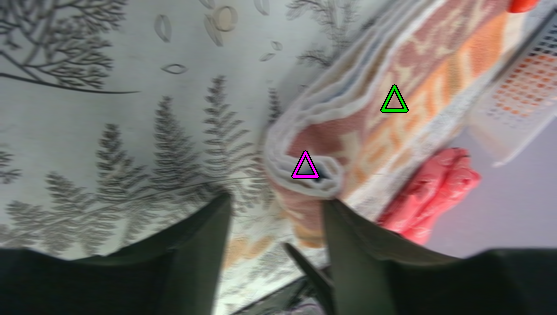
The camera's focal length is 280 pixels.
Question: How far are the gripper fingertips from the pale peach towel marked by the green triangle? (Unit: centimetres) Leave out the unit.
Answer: 9.9

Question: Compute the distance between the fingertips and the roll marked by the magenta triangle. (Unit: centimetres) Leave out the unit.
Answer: 2.8

